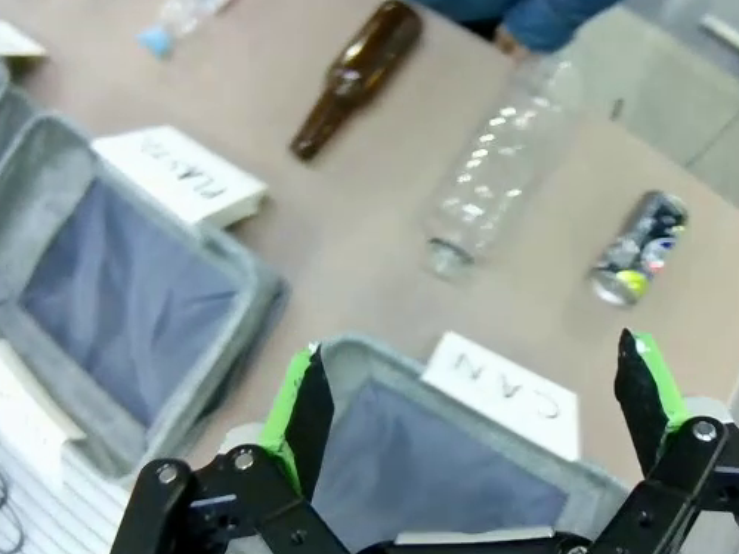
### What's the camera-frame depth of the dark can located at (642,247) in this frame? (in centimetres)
48.1 centimetres

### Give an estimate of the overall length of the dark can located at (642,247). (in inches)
4.9 inches

